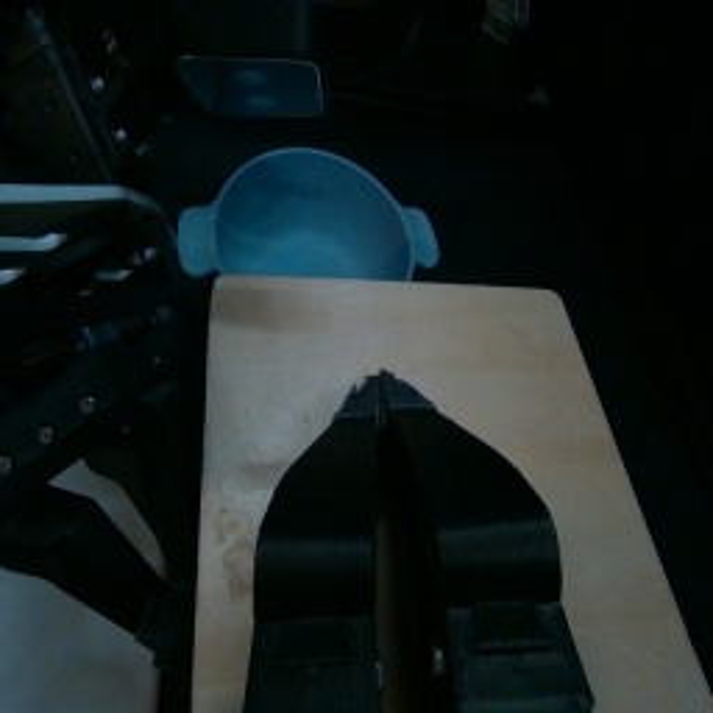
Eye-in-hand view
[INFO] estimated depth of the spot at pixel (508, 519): 7.5 centimetres
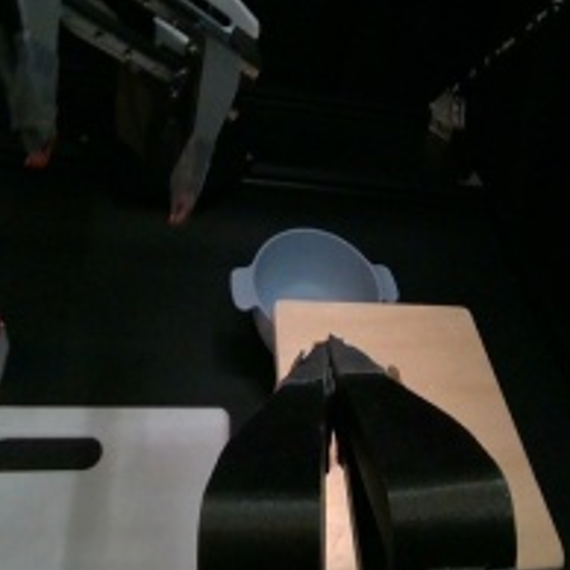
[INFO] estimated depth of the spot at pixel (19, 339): 41.7 centimetres
